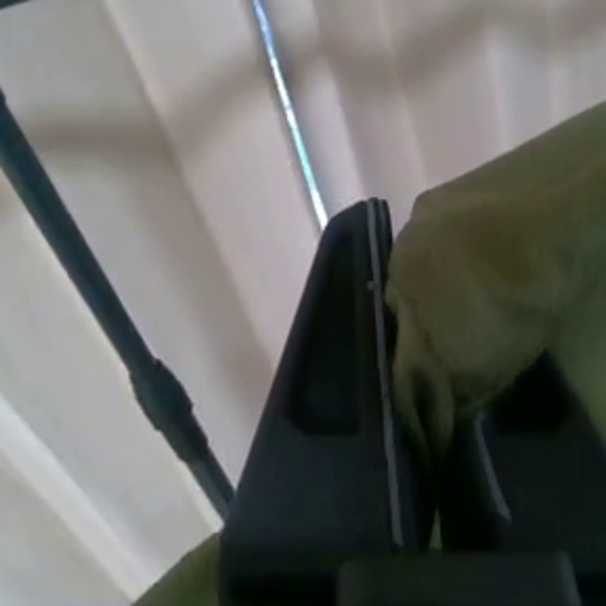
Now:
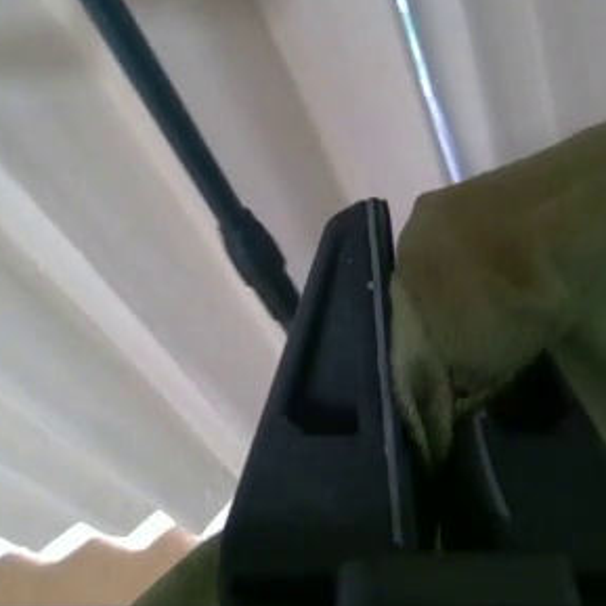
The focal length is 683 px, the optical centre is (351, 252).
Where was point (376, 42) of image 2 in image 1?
[284, 192]
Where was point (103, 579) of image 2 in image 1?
out of view
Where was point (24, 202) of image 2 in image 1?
out of view
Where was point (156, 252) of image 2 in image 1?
[69, 377]
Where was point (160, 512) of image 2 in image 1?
out of view
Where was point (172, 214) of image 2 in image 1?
[88, 342]
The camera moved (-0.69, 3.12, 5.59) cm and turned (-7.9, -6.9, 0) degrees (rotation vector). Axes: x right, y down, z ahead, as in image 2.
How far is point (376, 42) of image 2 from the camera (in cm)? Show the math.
Same point in image 1: (284, 192)
Lens distortion: small
Without the rotation = (284, 192) rotated by (7.9, 6.9, 0) degrees = (366, 96)
Disparity in y = 96 - 42 = 54 px
Pixels from centre = 96 - 252 = -156 px
Depth = (focal length * move down - pixels from centre * move ahead) / disparity = (683 * 3.12 - (-156) * 5.59) / 54 = (2130.96 - (-872.04)) / 54 = 3003 / 54 = 55.6 cm
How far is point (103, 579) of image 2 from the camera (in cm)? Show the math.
Same point in image 1: out of view, so can't triangulate
Depth ≈ 122.7 cm
